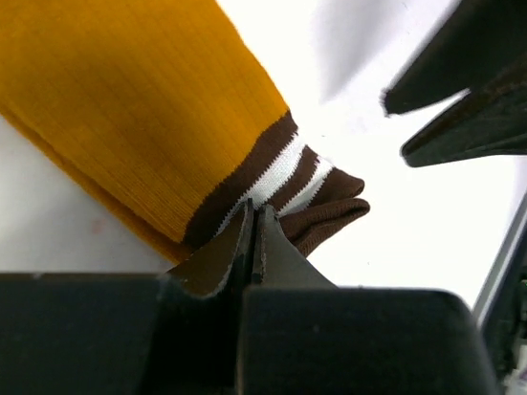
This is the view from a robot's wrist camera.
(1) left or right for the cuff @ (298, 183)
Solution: right
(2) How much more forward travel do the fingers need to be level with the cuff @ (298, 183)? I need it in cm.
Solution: 1.9 centimeters
